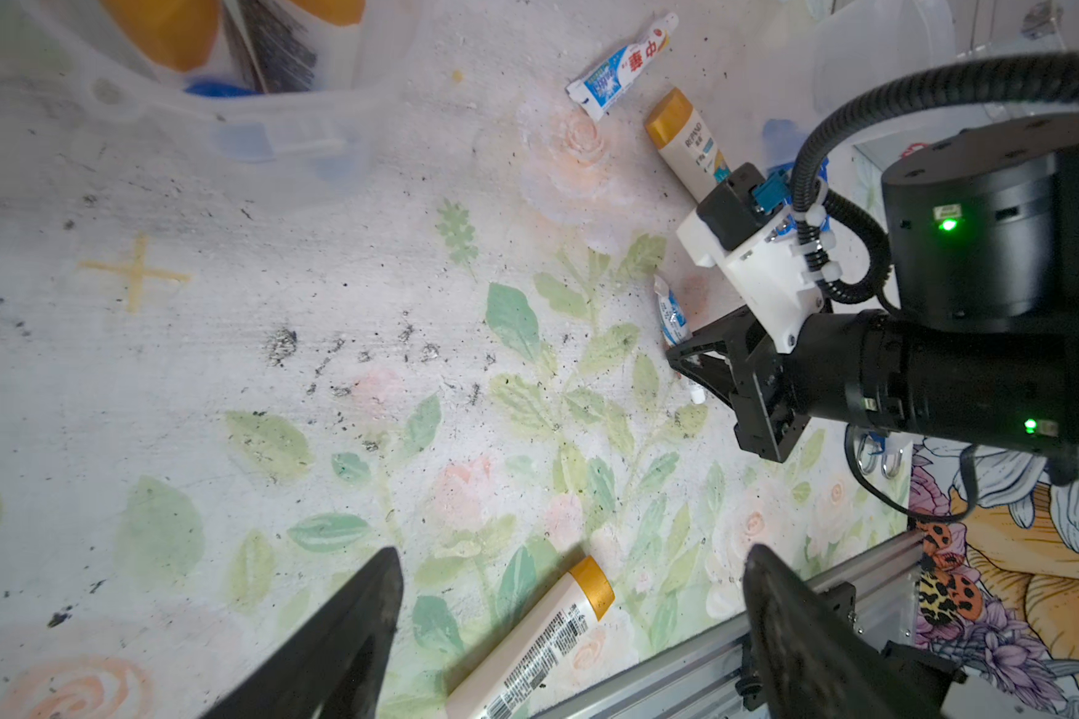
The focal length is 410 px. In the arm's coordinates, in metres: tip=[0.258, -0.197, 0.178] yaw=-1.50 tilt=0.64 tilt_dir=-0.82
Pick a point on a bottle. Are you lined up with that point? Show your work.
Bottle: at (490, 694)
Spot straight below the gripper: (432, 409)
Error right in the image ≈ 0.022 m
Error up in the image ≈ -0.159 m
Image right, in the arm's axes = (cos(yaw), sin(yaw)) = (cos(-1.50), sin(-1.50)) = (0.071, -0.997)
Image up, in the arm's axes = (-sin(yaw), cos(yaw)) = (0.997, 0.071)
Move = error right × image right + error up × image up = 0.022 × (0.071, -0.997) + (-0.159) × (0.997, 0.071) = (-0.157, -0.033) m
Target = tip + move = (0.258, -0.197) + (-0.157, -0.033) = (0.101, -0.230) m
Length of the move = √((-0.157)² + (-0.033)²) = 0.160 m
Lined up (within 0.02 m)? 0.160 ≥ 0.02, so no
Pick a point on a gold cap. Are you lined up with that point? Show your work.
Gold cap: at (589, 576)
Spot straight below the gripper: (432, 409)
Error right in the image ≈ 0.097 m
Error up in the image ≈ -0.120 m
Image right, in the arm's axes = (cos(yaw), sin(yaw)) = (cos(-1.50), sin(-1.50)) = (0.071, -0.997)
Image up, in the arm's axes = (-sin(yaw), cos(yaw)) = (0.997, 0.071)
Move = error right × image right + error up × image up = 0.097 × (0.071, -0.997) + (-0.120) × (0.997, 0.071) = (-0.113, -0.105) m
Target = tip + move = (0.258, -0.197) + (-0.113, -0.105) = (0.145, -0.302) m
Length of the move = √((-0.113)² + (-0.105)²) = 0.154 m
Lined up (within 0.02 m)? 0.154 ≥ 0.02, so no
